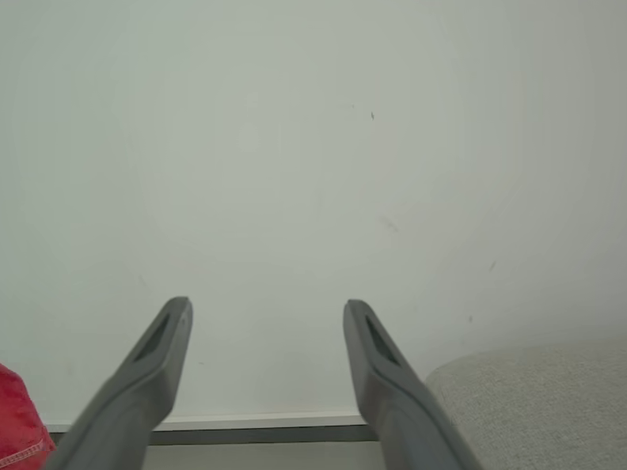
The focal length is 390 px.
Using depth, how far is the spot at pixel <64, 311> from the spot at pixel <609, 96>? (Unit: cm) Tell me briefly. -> 94cm or so.
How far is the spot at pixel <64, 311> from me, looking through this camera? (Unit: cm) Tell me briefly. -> It's 67cm away.
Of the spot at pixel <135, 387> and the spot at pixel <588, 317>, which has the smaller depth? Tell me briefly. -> It looks like the spot at pixel <135, 387> is nearer.
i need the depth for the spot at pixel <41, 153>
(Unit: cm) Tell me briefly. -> I'd estimate 60cm.
